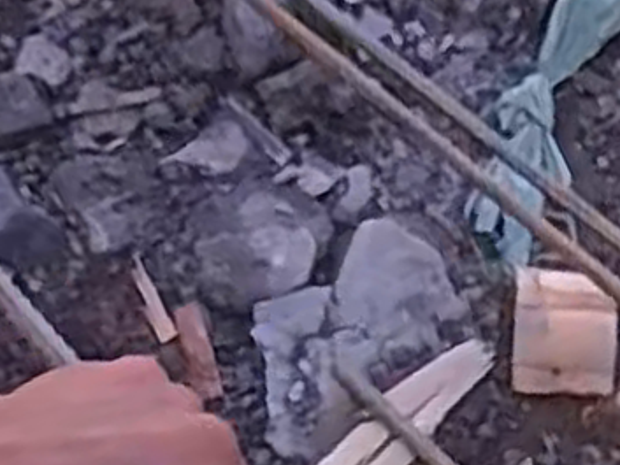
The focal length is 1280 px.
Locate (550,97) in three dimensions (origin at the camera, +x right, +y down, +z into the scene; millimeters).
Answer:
(145, -81, 768)

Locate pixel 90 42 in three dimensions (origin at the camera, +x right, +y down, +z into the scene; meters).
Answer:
(-0.134, -0.116, 0.797)

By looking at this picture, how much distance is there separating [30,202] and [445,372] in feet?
0.837

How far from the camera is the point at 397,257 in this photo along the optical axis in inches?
28.46

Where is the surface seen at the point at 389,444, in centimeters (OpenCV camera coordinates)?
(4.2, 11.3, 67.1)

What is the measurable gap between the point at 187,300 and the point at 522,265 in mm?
190

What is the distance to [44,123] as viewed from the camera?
2.517ft

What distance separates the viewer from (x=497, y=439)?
2.210 ft

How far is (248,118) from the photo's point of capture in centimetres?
76.3

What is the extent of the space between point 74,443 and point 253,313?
278mm

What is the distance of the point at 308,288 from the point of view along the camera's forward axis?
712mm

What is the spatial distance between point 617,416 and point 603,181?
147mm

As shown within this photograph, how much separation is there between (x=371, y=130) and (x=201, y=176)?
4.13 inches

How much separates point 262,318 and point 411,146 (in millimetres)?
143

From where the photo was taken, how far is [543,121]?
2.498ft

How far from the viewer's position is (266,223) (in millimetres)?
719

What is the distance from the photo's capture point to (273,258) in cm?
70.7

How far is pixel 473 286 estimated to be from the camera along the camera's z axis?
2.364ft
